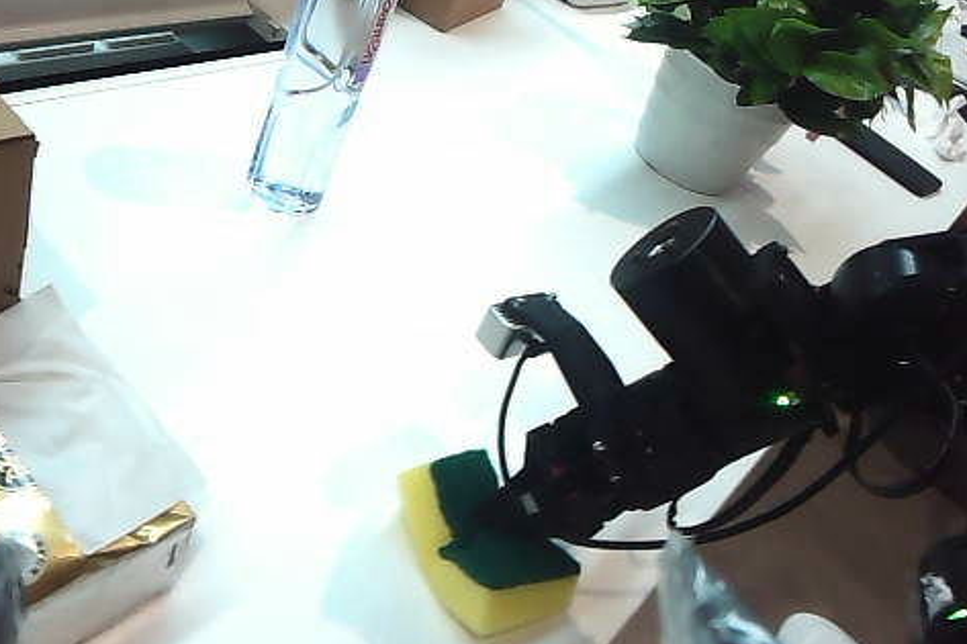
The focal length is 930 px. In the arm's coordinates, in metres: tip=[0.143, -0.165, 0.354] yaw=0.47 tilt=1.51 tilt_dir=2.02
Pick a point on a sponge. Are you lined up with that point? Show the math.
Sponge: at (489, 555)
Going straight down, the gripper lands: below the image
Gap right in the image ≈ 0.130 m
Gap up in the image ≈ 0.257 m
Image right, in the arm's axes = (cos(yaw), sin(yaw)) = (cos(0.47), sin(0.47)) = (0.892, 0.453)
Image up, in the arm's axes = (-sin(yaw), cos(yaw)) = (-0.453, 0.892)
Move = gap right · image right + gap up · image up = 0.130 · (0.892, 0.453) + 0.257 · (-0.453, 0.892) = (0.000, 0.288) m
New position = tip + move = (0.143, -0.165) + (0.000, 0.288) = (0.143, 0.123) m
Distance to move = √(0.000² + 0.288²) = 0.288 m
Lined up (within 0.02 m)? 0.288 ≥ 0.02, so no
